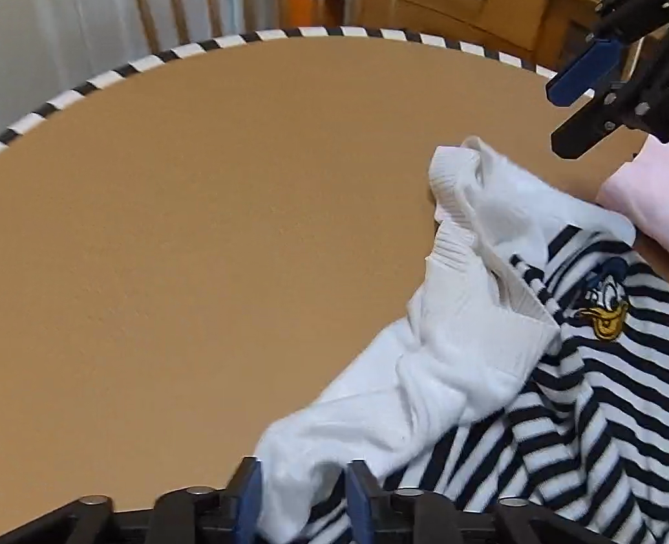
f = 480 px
1. Compute the norm of the vector from the spot at pixel (118, 276) to the spot at pixel (618, 356).
a. 52.2 cm b. 25.6 cm
b. 25.6 cm
2. How far is the spot at pixel (419, 427) away from the spot at pixel (564, 253)?
a. 28.0 cm b. 3.3 cm c. 13.8 cm d. 6.8 cm
c. 13.8 cm
3. In this photo, does the spot at pixel (465, 257) lie less than 10 cm from the point the shot was taken from?
a. No b. Yes
a. No
4. How far is the spot at pixel (465, 257) from the spot at pixel (194, 304)?
a. 105.1 cm b. 52.4 cm c. 26.1 cm d. 13.0 cm
d. 13.0 cm
5. Pick the farther one: the spot at pixel (118, 276) or the spot at pixel (419, 427).
a. the spot at pixel (118, 276) b. the spot at pixel (419, 427)
a. the spot at pixel (118, 276)
6. Looking at this photo, would you say the spot at pixel (564, 253) is nearer to the camera than the spot at pixel (189, 387)?
a. Yes b. No
b. No
7. Distance of the spot at pixel (194, 304) from the lens?
a. 22.3 cm b. 12.0 cm
a. 22.3 cm
8. Distance of the spot at pixel (618, 356) from the lens?
a. 21.3 cm b. 11.9 cm
a. 21.3 cm
